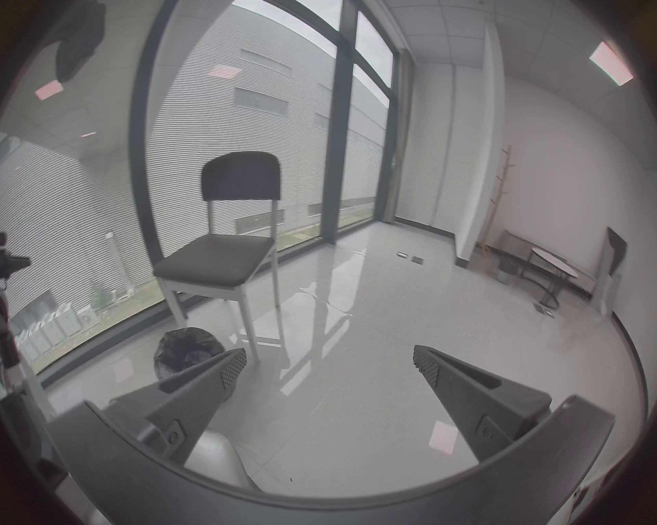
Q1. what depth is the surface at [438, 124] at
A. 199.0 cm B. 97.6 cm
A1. A

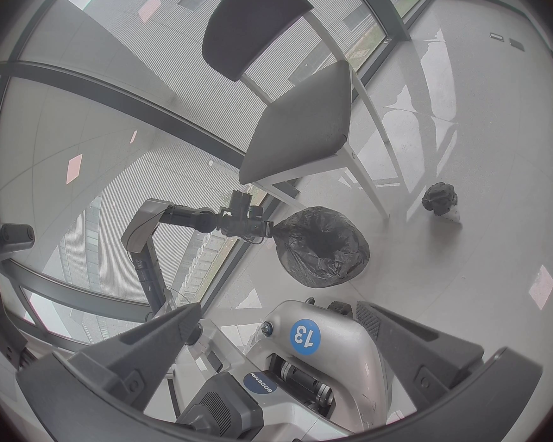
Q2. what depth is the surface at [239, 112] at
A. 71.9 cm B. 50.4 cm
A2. A

